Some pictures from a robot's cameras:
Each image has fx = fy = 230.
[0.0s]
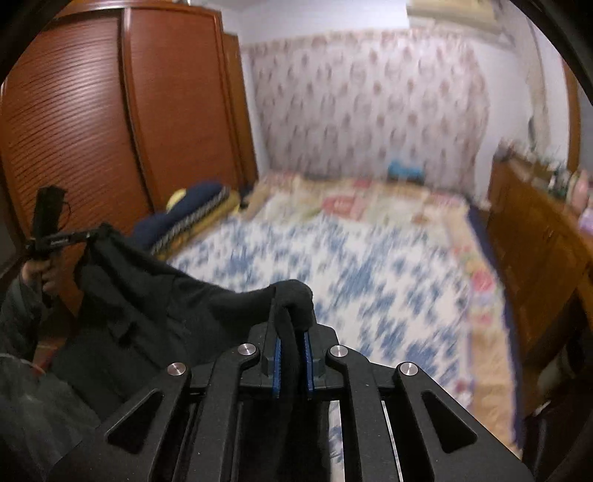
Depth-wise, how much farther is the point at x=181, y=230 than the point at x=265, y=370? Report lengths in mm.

About 427 mm.

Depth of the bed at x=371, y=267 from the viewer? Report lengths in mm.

About 382 mm.

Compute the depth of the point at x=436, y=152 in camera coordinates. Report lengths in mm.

About 1591 mm.

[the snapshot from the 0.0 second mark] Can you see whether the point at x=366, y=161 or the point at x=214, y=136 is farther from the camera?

The point at x=366, y=161.

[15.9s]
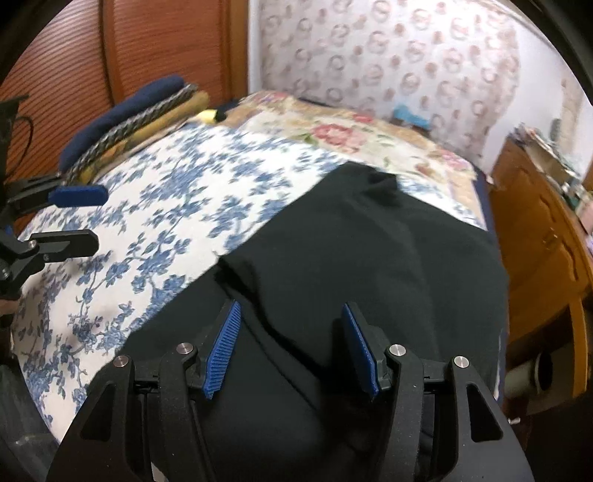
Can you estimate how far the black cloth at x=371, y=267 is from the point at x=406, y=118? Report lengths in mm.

About 1847 mm.

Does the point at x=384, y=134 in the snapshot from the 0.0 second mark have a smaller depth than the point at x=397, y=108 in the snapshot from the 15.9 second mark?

No.

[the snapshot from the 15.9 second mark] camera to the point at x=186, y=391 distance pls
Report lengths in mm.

About 56 mm.

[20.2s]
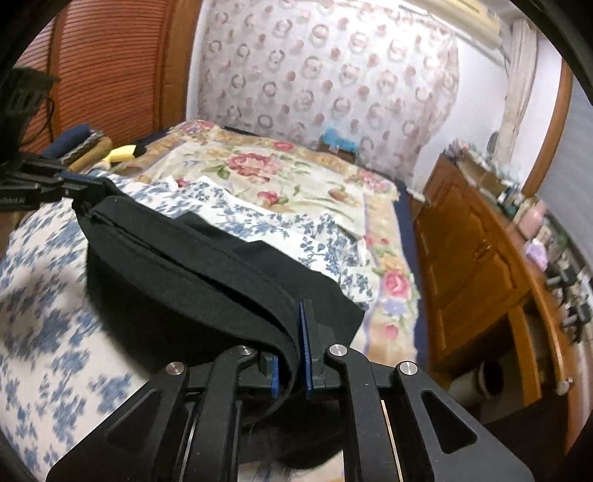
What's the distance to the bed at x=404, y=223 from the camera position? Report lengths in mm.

About 985 mm.

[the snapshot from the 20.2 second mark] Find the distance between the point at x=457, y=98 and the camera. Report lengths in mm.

About 1201 mm.

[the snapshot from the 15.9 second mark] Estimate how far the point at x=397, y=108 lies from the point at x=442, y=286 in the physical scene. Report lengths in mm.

About 1953 mm.

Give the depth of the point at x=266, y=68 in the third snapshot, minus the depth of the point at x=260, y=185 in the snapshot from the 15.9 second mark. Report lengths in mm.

1276 mm.

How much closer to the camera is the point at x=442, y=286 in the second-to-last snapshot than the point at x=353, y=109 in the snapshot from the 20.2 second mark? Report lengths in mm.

1449 mm.

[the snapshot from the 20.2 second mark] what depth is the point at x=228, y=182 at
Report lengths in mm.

About 885 mm.

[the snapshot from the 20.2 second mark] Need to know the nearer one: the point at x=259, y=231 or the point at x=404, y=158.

The point at x=259, y=231.

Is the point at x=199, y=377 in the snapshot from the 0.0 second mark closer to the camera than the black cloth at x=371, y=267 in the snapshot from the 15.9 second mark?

Yes.

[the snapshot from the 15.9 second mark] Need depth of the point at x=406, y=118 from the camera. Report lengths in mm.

About 1432 mm.

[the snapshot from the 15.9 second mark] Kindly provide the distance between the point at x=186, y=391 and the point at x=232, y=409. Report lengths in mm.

About 64 mm.

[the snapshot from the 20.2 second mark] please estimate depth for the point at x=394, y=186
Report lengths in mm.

About 1230 mm.

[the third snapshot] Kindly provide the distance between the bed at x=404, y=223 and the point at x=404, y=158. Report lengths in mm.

About 1047 mm.

